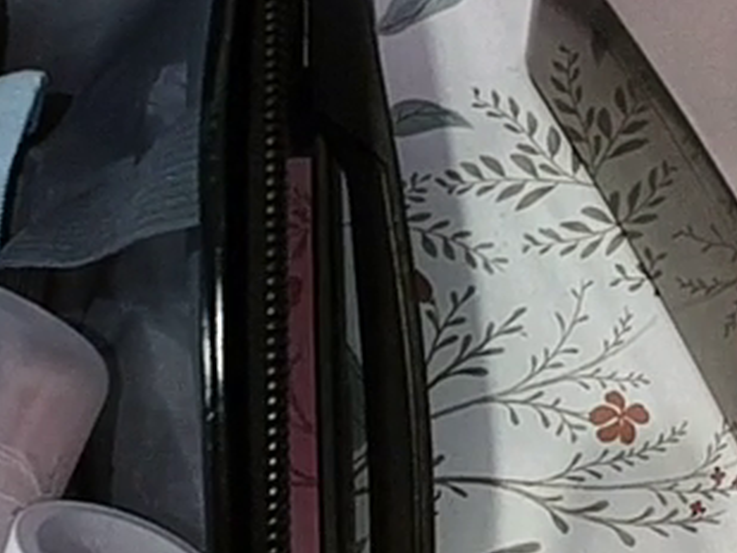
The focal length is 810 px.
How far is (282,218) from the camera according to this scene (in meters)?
0.099

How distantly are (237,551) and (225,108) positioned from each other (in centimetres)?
5.7

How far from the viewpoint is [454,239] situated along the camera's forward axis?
0.218m

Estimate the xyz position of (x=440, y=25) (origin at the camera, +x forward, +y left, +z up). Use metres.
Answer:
(0.231, -0.021, 0.074)

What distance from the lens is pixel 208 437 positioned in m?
0.096

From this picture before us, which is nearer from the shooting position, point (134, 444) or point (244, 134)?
point (244, 134)

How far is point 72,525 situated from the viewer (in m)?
0.146

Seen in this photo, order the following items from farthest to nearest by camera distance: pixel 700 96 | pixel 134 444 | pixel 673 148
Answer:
pixel 134 444 > pixel 673 148 > pixel 700 96

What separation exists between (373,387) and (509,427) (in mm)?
83

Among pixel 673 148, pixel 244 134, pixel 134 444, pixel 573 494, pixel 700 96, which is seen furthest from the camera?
pixel 573 494

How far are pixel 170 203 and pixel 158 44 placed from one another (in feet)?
0.320

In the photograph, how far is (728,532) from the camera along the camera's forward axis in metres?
0.195

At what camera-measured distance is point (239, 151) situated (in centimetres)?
10.5

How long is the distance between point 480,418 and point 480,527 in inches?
1.13

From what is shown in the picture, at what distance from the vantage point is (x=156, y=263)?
0.179 metres

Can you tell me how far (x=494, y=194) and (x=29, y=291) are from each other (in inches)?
4.87

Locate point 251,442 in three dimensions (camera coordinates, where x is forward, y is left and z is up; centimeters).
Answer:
(9.3, 1.4, -1.9)

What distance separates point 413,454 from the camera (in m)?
0.131

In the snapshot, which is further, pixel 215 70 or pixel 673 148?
pixel 673 148

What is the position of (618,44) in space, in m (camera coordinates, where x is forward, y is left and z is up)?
(0.154, -0.051, 0.046)

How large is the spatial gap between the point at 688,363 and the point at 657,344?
10 mm

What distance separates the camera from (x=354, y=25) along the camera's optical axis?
145mm

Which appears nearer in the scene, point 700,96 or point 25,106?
point 700,96
